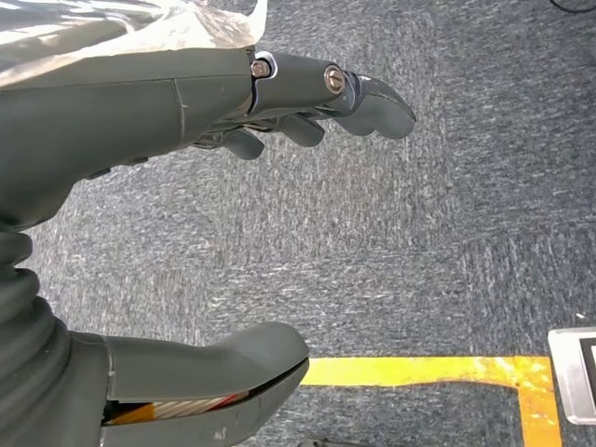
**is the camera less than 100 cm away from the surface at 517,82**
Yep.

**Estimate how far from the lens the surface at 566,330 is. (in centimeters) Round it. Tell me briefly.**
Along the camera's viewing axis, the surface at 566,330 is 55 cm out.

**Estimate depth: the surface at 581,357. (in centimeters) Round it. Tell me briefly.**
Measured from the camera, the surface at 581,357 is 53 cm away.

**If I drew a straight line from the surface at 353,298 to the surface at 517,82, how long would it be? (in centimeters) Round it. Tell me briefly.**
Measured in 3D, the distance from the surface at 353,298 to the surface at 517,82 is 48 cm.

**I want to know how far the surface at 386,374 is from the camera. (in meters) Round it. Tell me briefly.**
Along the camera's viewing axis, the surface at 386,374 is 0.63 m out.

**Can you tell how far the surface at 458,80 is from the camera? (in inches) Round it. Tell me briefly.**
In this image, the depth of the surface at 458,80 is roughly 29 in.

